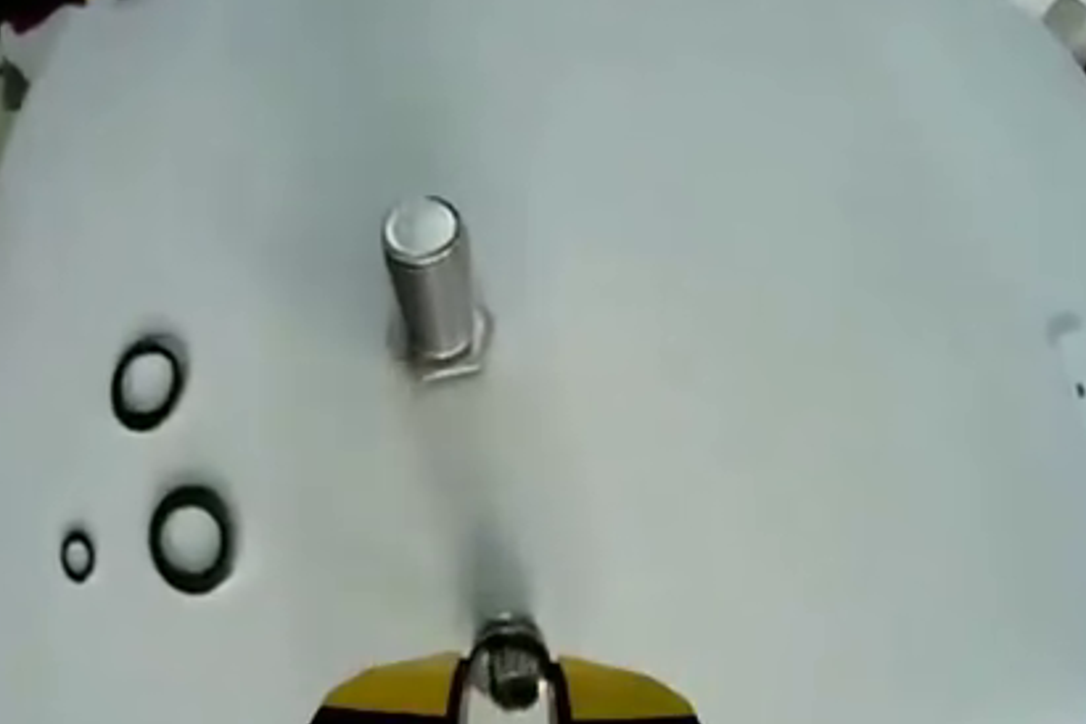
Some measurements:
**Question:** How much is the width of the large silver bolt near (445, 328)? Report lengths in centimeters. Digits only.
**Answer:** 1.9

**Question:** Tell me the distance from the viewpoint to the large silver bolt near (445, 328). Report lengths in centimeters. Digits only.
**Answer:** 14.8

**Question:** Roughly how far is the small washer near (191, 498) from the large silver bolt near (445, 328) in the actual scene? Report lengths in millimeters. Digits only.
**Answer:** 101

